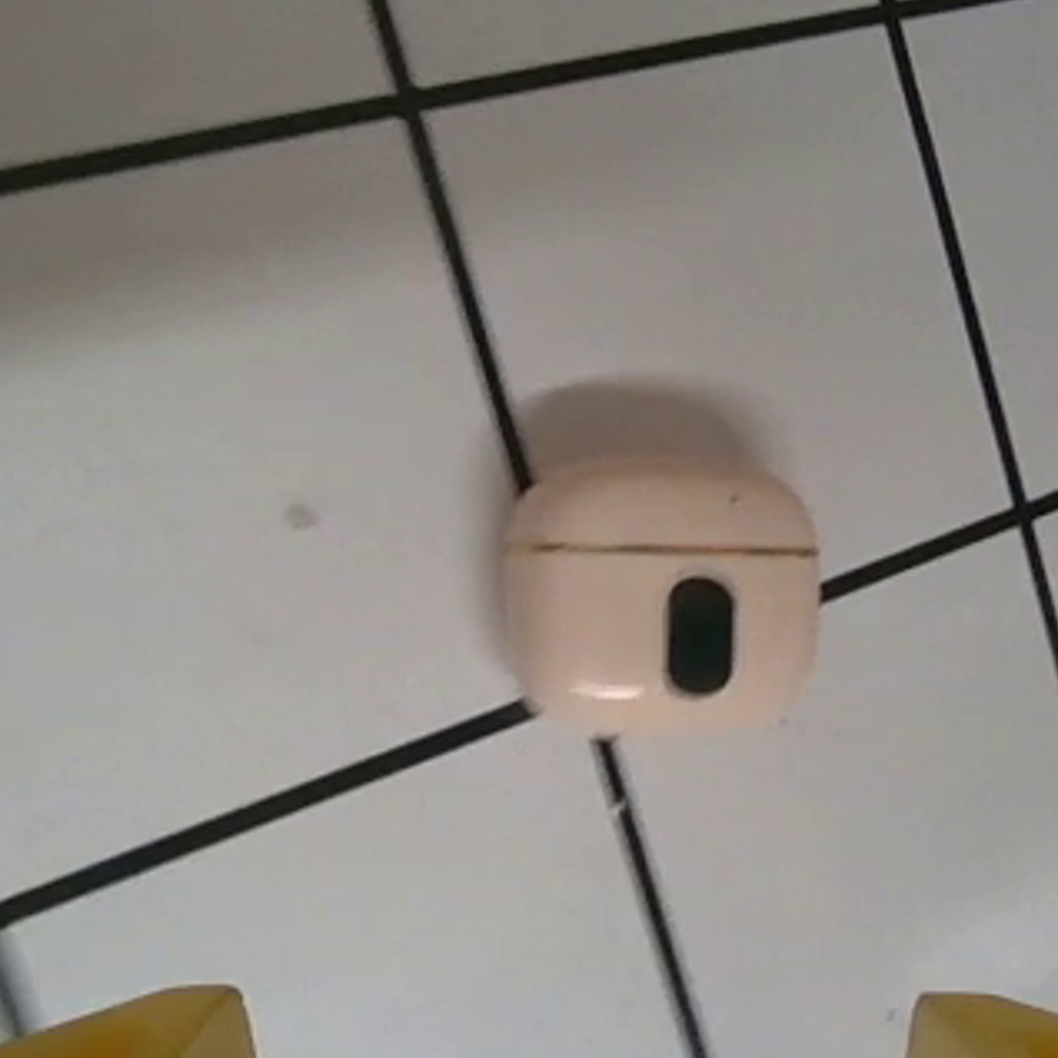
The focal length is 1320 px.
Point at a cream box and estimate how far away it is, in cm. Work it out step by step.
Location: (663, 600)
Edge pixels: (504, 597), (820, 597)
Span in pixels = 820 - 504 = 316 px
Real span ≈ 5.3 cm
Distance from the camera = focal length · real span / span in pixels = 1320 · 5.3 / 316 = 22.1 cm
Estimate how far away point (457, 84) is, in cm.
21.6
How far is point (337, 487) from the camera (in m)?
0.21
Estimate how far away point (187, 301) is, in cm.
19.9
